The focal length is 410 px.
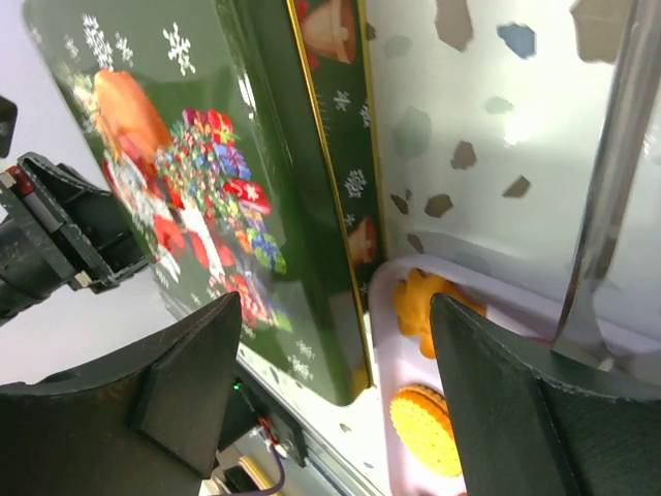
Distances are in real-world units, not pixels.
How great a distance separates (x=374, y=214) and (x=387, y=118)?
0.128ft

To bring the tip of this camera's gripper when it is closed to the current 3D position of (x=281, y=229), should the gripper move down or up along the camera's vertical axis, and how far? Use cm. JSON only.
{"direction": "up", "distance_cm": 2.6}

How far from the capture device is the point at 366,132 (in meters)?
0.154

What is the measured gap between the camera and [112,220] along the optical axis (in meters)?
0.288

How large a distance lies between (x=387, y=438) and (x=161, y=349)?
0.192 m

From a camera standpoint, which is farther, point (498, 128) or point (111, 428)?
point (498, 128)

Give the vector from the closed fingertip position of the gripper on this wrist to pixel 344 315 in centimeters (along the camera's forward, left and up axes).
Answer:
(0.7, -0.4, -0.6)

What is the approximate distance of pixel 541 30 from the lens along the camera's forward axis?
10.1cm

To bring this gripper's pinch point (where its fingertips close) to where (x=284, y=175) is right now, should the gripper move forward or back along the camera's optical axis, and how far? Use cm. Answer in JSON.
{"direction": "back", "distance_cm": 2.5}

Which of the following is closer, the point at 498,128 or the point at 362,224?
the point at 498,128

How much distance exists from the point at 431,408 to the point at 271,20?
17.4cm

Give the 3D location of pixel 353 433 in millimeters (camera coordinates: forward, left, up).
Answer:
(312, -11, -138)

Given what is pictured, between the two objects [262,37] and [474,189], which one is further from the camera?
[474,189]

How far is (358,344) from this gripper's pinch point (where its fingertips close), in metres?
0.028

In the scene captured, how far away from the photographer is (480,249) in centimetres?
14.5

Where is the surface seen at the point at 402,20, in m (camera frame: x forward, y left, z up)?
(0.129, -0.020, 0.075)

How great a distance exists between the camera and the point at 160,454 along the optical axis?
3.31 inches

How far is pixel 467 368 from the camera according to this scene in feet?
0.352

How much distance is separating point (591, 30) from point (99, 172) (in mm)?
605

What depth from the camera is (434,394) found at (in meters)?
0.197

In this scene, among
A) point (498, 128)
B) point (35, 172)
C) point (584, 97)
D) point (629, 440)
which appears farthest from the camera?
point (35, 172)

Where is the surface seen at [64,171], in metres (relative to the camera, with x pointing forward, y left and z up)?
(0.294, 0.201, 0.061)

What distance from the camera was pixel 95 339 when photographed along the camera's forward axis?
62.8 centimetres

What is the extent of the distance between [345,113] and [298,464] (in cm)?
40.9

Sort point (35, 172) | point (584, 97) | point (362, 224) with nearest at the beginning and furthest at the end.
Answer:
point (584, 97) → point (362, 224) → point (35, 172)

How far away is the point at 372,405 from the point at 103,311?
525 mm

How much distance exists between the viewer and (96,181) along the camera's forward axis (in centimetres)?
55.5
